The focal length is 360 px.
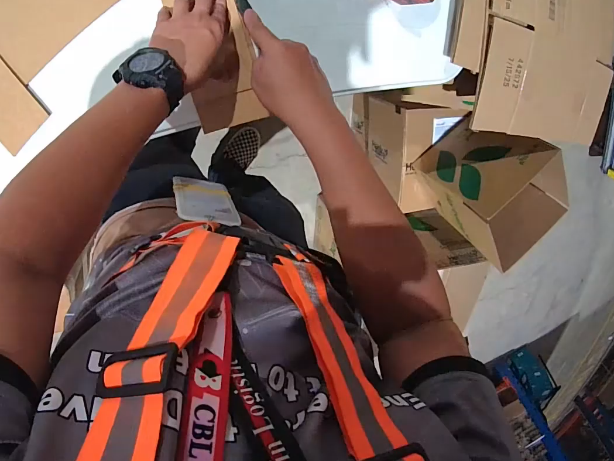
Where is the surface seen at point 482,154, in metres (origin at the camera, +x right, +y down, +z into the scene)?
(0.466, -0.198, 0.848)

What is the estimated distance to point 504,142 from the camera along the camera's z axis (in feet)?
2.664

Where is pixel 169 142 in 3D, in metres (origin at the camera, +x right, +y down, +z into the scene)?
(-0.288, -0.191, 0.708)

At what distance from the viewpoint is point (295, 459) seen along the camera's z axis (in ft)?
0.516

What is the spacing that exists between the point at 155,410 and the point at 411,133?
90.9 cm

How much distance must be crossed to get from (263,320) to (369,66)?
15.20 inches

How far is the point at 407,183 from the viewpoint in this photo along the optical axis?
39.13 inches

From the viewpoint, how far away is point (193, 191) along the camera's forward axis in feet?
1.308

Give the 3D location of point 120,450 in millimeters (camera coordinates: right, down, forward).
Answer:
(-79, 97, 120)

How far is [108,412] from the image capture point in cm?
13.7

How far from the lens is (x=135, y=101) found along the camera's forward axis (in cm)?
26.3

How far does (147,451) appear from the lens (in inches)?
4.83

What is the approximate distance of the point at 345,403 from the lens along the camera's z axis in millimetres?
200

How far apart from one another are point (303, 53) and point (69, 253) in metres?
0.271

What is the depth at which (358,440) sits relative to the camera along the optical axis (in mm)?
181
